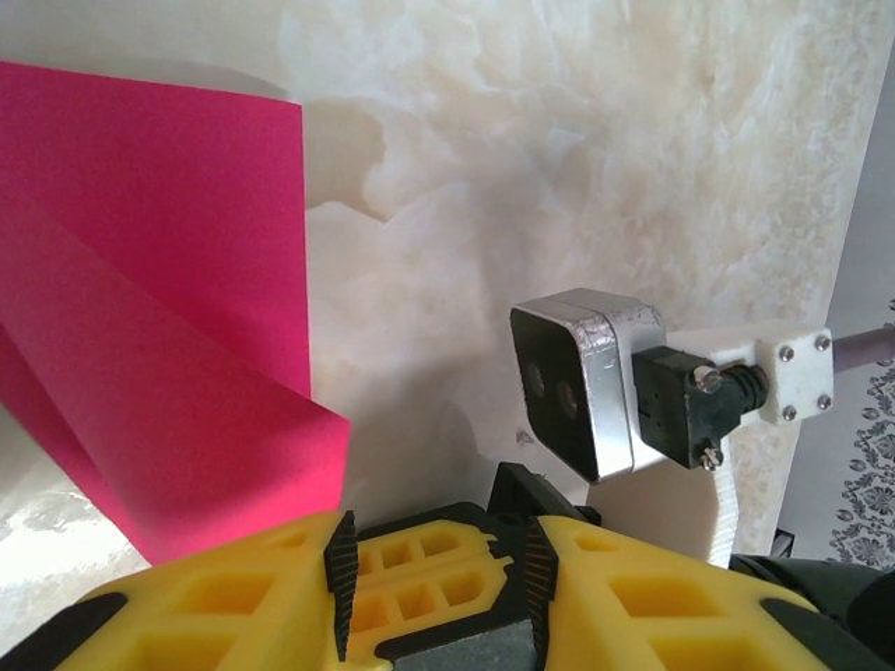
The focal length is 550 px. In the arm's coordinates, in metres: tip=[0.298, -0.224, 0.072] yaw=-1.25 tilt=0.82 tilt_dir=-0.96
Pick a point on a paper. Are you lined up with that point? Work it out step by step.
Paper: at (155, 309)
Where the gripper would land if lowered straight down: (292, 454)
Error right in the picture: about -0.025 m
Error up in the picture: about 0.038 m
Picture right, in the arm's axes = (cos(yaw), sin(yaw)) = (cos(-1.25), sin(-1.25)) = (0.315, -0.949)
Picture up, in the arm's axes = (-sin(yaw), cos(yaw)) = (0.949, 0.315)
Move = error right * picture right + error up * picture up = -0.025 * (0.315, -0.949) + 0.038 * (0.949, 0.315) = (0.028, 0.036) m
Target = tip + move = (0.298, -0.224) + (0.028, 0.036) = (0.326, -0.188) m
Length of the move = sqrt(0.028^2 + 0.036^2) = 0.046 m
Lined up (within 0.02 m)? 0.046 >= 0.02, so no
